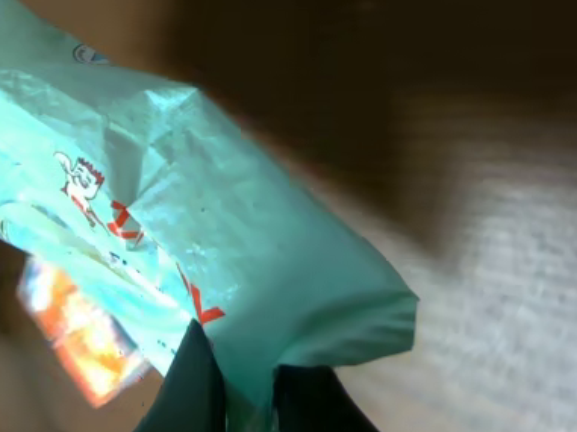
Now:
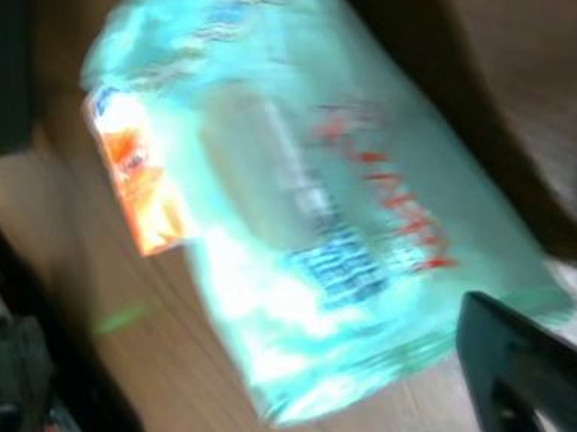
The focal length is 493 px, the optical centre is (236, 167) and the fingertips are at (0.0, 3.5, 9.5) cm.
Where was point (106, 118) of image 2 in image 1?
[37, 296]
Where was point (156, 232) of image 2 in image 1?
[104, 380]
